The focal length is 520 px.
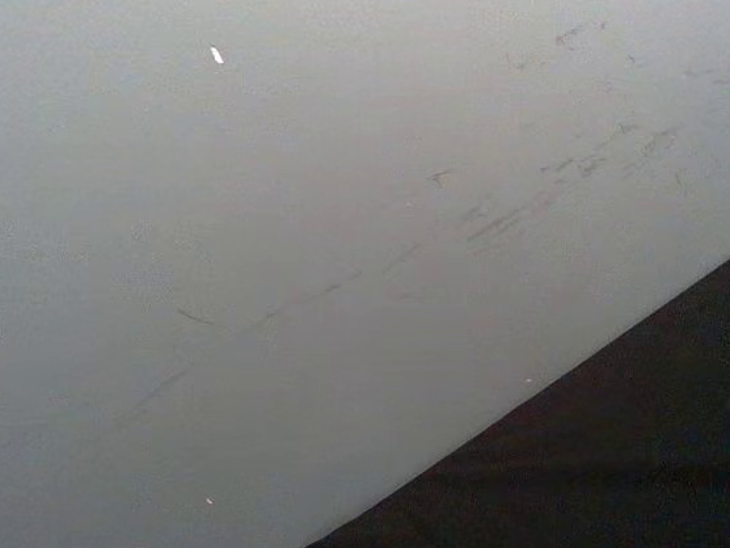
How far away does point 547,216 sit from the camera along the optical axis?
461 mm

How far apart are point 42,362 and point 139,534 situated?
15.1 cm

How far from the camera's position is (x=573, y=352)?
0.49 m

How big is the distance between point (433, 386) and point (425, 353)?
31 mm

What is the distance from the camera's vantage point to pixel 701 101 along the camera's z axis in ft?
1.64

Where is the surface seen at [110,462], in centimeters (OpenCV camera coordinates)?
(-18.5, 13.7, 38.0)

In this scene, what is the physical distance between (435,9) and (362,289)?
0.23m

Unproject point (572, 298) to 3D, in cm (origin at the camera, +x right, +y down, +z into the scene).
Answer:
(19.7, 2.3, 48.3)

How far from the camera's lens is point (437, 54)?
40.4 centimetres

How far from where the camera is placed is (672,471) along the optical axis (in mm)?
341

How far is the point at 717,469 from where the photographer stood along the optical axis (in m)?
0.33

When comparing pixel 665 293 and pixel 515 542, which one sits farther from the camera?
pixel 665 293

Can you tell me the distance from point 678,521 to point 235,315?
1.067 ft

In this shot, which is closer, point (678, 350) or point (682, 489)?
point (682, 489)

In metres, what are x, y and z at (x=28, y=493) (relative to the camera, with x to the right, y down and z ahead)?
(-0.236, 0.154, 0.368)

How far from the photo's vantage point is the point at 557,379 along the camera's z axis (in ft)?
1.60

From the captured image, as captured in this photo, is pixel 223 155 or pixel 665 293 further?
pixel 665 293

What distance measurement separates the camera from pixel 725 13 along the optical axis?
0.49m

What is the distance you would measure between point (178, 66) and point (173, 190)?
0.08 metres

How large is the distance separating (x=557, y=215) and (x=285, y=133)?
0.833 ft

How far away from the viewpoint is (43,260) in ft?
1.14
